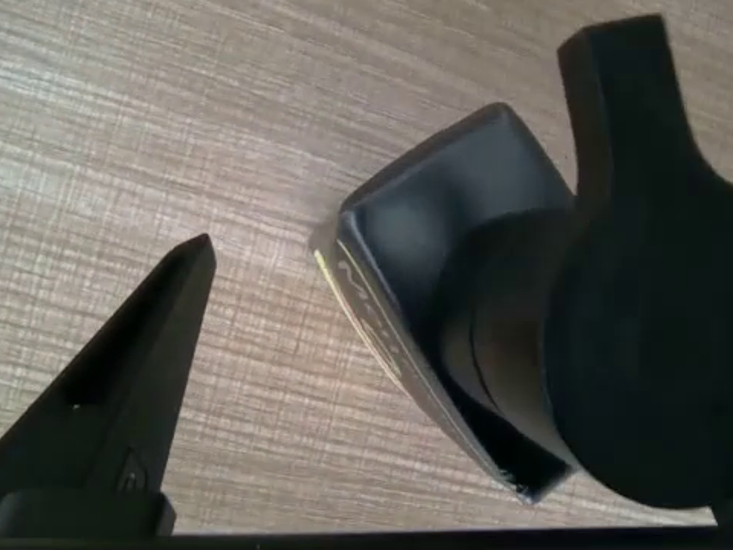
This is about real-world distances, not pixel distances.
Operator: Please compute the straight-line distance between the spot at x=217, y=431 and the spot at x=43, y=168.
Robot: That's roughly 0.102 m.
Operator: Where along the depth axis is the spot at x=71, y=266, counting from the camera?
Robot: 0.159 m, roughly.
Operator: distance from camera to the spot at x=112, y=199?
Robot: 0.161 m.
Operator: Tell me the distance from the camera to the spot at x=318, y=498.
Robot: Around 0.174 m.
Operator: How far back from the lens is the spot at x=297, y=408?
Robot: Depth: 0.172 m.
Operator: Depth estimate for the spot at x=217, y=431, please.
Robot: It's 0.167 m away.
